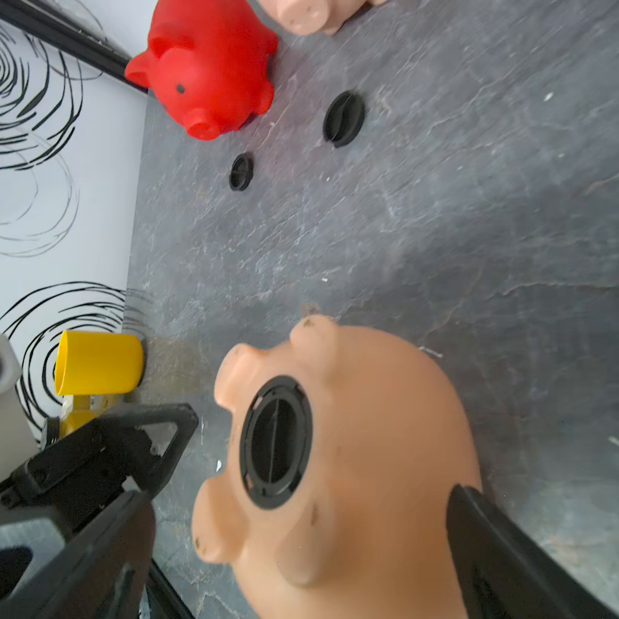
Query: Is the red piggy bank at (201, 65) sitting left or right of the fingertips?
Result: left
Query: How far does the TCP still need to travel forward to reach the level of the red piggy bank at (201, 65), in cm?
Result: 26.6cm
